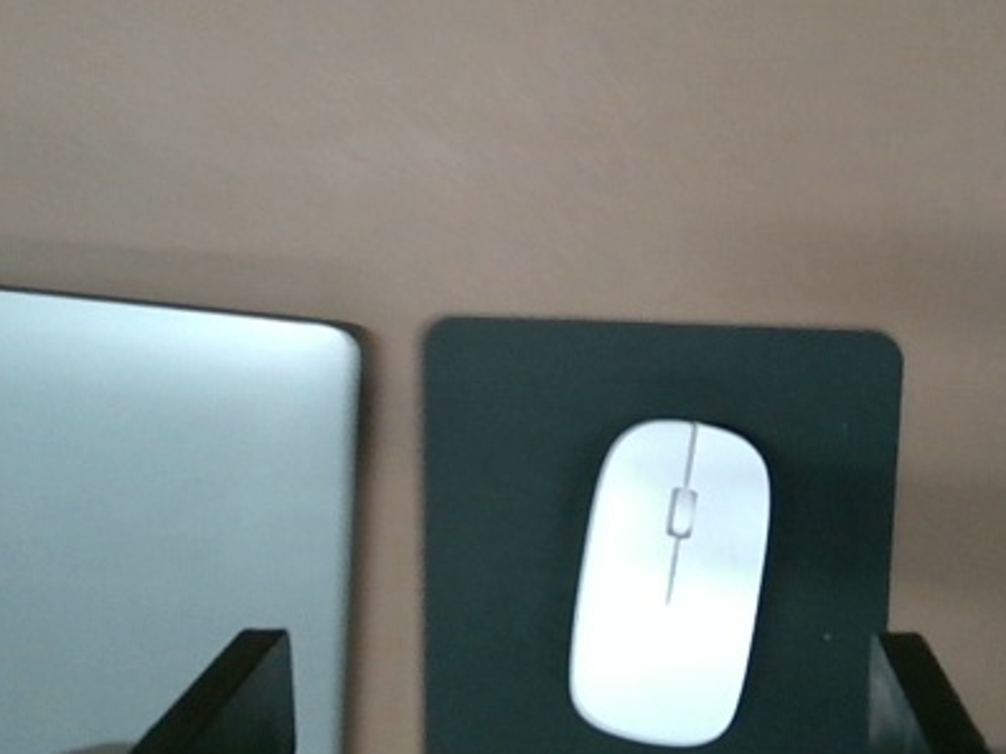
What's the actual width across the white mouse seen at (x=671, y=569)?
My estimate is 5.8 cm.

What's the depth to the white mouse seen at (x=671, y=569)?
It's 31.8 cm away.

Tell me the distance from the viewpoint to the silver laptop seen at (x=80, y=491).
34.3 cm from the camera.

